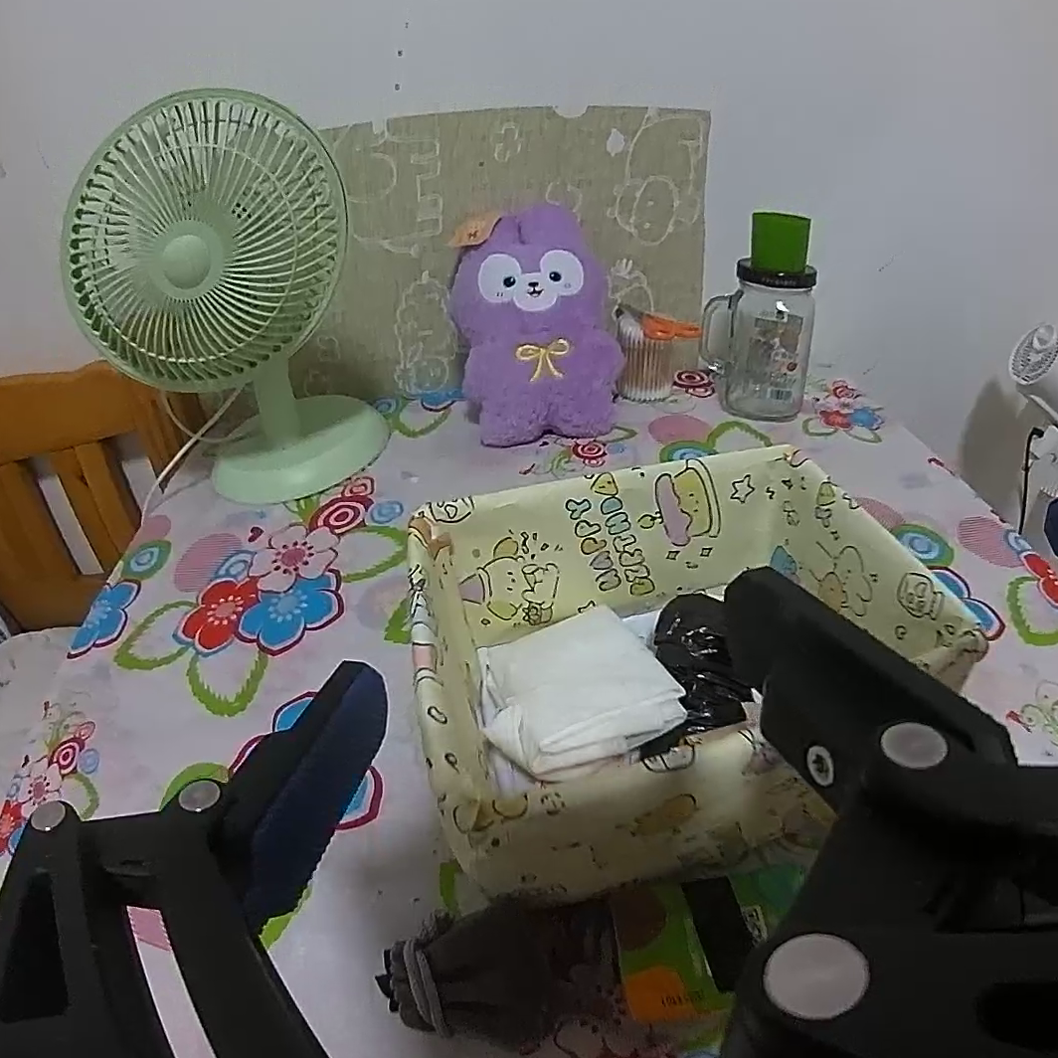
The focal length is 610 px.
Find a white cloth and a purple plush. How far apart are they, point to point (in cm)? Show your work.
White cloth: at (578, 689), depth ≈ 24.2 cm
Purple plush: at (528, 303), depth ≈ 49.0 cm
Offset in the image plane ≈ 24.9 cm
Depth offset = 49.0 - 24.2 = 24.8 cm
Straight-line distance = sqrt(offset in the image plane^2 + depth offset^2) = sqrt(24.9^2 + 24.8^2) = 35.1 cm
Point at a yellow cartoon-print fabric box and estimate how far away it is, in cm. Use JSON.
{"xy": [506, 564], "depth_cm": 28.5}
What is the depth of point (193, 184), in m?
0.27
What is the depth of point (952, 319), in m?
0.71
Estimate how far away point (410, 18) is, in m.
0.41
